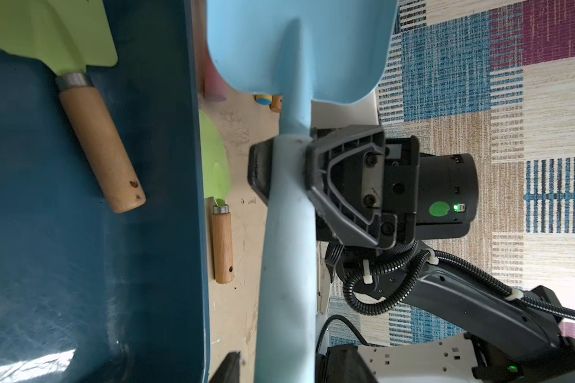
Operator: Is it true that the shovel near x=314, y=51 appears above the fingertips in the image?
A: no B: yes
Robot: B: yes
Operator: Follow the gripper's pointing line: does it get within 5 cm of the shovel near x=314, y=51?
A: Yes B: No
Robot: B: No
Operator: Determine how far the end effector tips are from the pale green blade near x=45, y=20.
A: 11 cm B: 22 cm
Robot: B: 22 cm
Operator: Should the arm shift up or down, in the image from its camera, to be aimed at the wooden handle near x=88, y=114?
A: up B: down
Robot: A: up
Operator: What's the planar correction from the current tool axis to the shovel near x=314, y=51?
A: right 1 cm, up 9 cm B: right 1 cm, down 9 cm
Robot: A: right 1 cm, up 9 cm
